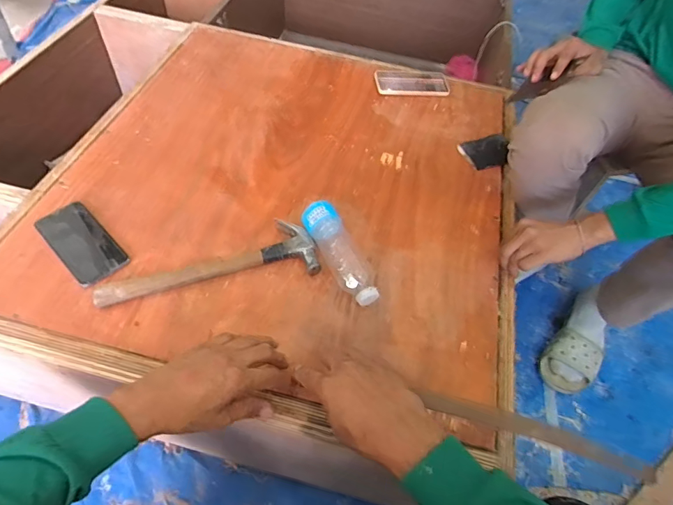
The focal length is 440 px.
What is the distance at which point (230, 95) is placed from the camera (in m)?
0.919

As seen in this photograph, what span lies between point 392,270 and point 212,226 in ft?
0.983

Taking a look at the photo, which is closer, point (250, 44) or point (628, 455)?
point (628, 455)

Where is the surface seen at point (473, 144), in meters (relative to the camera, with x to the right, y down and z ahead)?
(0.273, -0.215, 0.867)

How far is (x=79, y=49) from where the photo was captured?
1.070 metres

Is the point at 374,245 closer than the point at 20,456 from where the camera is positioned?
No

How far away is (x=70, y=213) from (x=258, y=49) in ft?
1.905

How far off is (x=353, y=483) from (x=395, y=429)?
1.364 ft

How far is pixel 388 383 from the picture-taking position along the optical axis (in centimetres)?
43.4

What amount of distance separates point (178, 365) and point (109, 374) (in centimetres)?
17.0

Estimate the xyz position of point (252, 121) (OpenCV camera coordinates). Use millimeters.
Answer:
(-168, -263, 876)

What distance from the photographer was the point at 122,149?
0.797 meters

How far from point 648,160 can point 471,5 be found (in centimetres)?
88.0

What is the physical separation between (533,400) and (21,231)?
0.976 meters

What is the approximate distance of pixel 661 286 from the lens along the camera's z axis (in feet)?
2.354

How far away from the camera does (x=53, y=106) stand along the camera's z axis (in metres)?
0.987

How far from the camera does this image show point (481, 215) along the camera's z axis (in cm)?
76.7

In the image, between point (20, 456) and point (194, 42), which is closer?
point (20, 456)

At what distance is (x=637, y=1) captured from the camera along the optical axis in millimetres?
777

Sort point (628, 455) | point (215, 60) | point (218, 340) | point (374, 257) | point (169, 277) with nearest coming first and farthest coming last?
point (218, 340) → point (169, 277) → point (374, 257) → point (628, 455) → point (215, 60)

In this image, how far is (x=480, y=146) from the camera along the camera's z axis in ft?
2.837

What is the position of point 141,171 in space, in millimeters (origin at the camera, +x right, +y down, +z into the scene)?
(-340, -142, 770)

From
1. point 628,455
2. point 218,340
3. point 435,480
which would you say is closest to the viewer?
point 435,480
